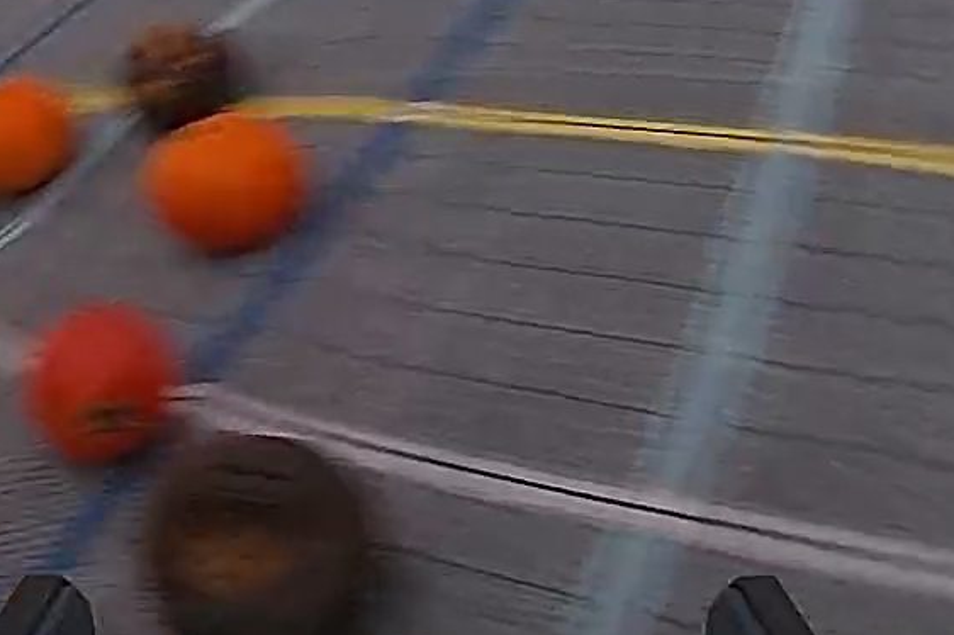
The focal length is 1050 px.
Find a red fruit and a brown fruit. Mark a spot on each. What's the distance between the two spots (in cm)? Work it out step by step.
Red fruit: pixel (101, 382), depth ≈ 19.6 cm
Brown fruit: pixel (258, 557), depth ≈ 15.5 cm
Gap across the image ≈ 4.3 cm
Depth gap = 19.6 − 15.5 = 4.1 cm
Straight-line distance = √(gap across the image² + depth gap²) = √(4.3² + 4.1²) = 5.9 cm
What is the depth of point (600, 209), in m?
0.232
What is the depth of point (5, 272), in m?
0.279
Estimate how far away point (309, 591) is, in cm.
15.2
